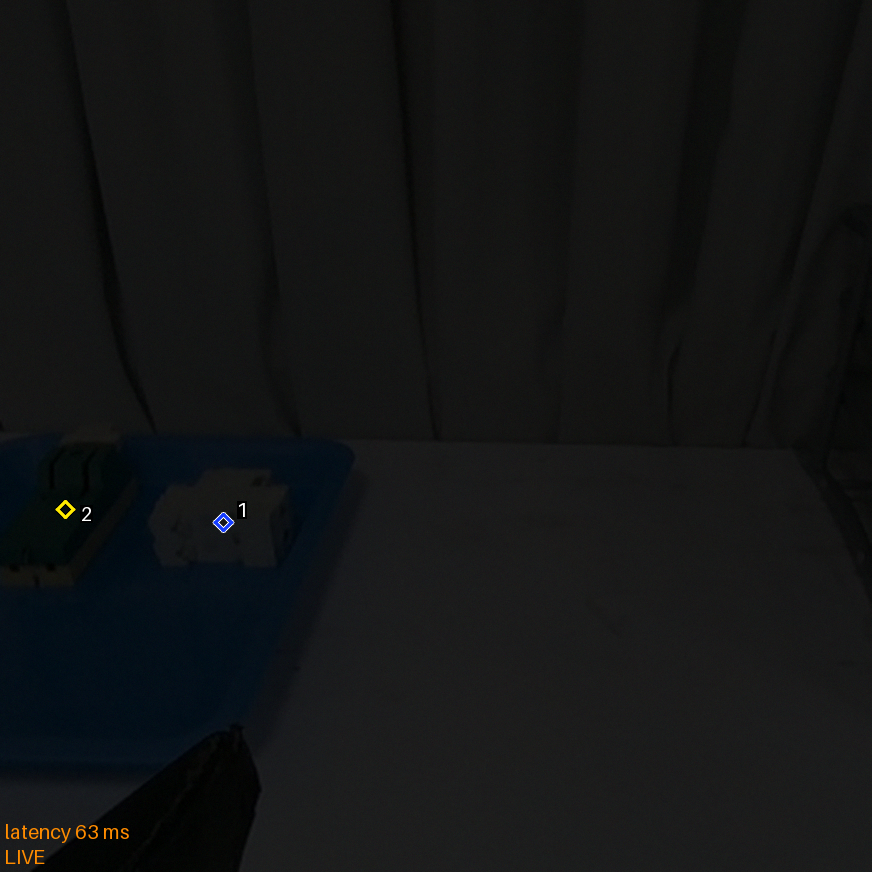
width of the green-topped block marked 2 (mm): 54
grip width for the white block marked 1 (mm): 83
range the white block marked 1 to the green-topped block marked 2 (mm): 108
